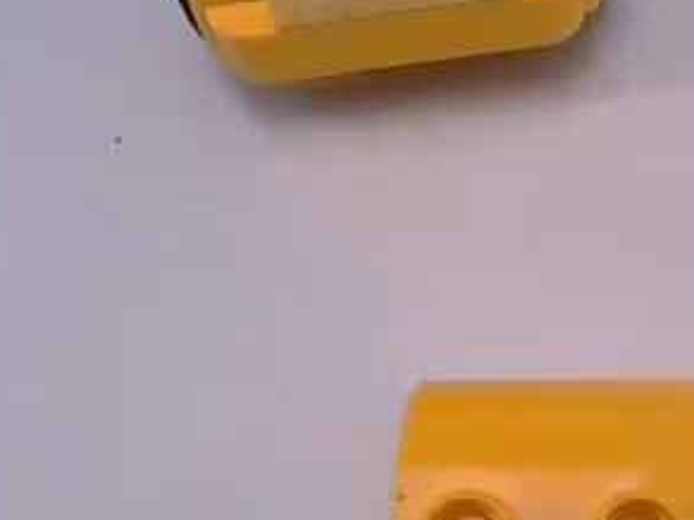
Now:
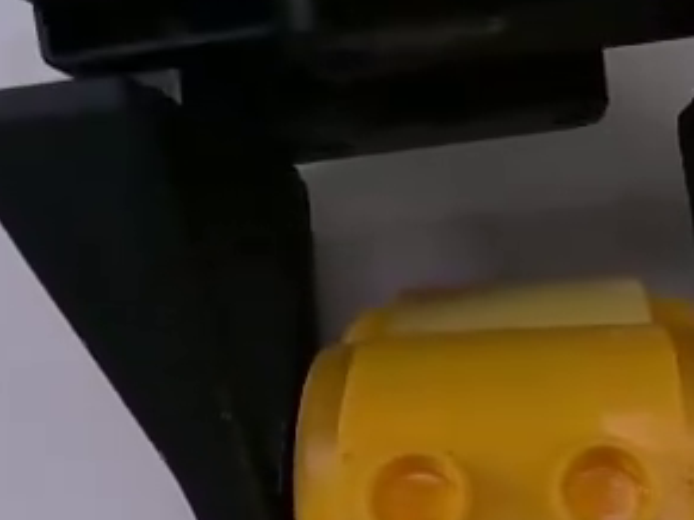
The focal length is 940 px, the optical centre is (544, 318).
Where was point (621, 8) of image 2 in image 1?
moved
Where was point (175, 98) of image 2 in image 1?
out of view
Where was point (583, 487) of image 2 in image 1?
moved
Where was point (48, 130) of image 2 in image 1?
moved
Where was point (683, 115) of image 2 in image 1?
out of view
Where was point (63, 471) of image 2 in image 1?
out of view
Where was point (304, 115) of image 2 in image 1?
out of view
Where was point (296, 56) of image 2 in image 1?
out of view
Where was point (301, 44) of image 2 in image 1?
out of view
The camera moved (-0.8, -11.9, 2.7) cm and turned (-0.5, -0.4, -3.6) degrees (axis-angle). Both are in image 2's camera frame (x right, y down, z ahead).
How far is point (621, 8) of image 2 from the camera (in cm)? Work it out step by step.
Match in image 1: it moved, so can't triangulate
Depth by eye ≈ 9.5 cm
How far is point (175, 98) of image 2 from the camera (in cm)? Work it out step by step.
Match in image 1: out of view, so can't triangulate
Depth by eye ≈ 9.9 cm
